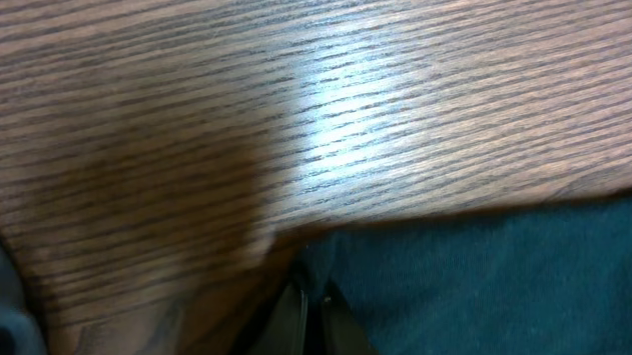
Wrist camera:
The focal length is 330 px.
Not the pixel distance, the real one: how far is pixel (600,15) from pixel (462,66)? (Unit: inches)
Roughly 2.4 inches in a straight line.
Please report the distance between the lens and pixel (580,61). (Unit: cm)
Around 12.7 centimeters.
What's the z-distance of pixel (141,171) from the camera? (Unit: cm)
About 11.0 centimeters.
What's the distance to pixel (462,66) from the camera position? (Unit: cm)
It's 12.1 centimeters away.
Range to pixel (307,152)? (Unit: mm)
Roughly 117 millimeters.
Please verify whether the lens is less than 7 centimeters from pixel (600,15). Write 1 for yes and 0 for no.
0
